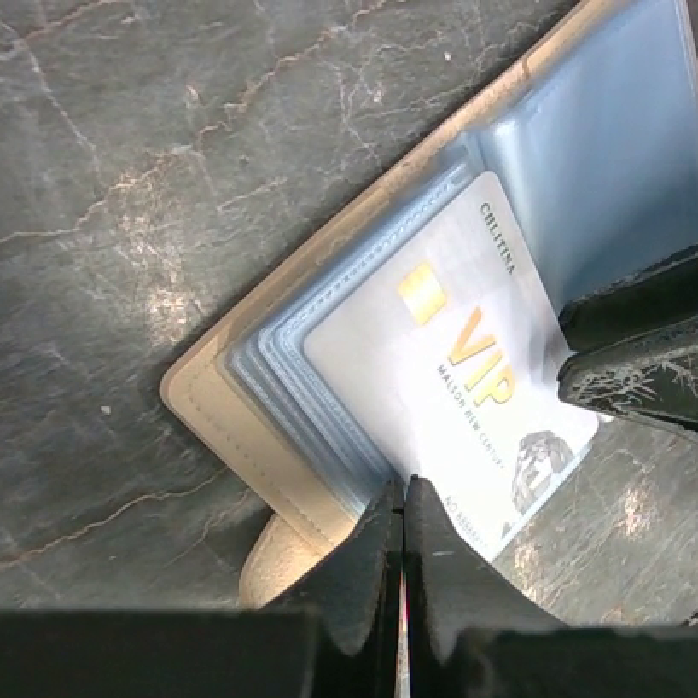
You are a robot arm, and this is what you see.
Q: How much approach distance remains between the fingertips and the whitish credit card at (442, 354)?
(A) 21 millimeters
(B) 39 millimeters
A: A
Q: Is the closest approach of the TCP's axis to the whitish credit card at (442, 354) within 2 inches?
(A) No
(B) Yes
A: B
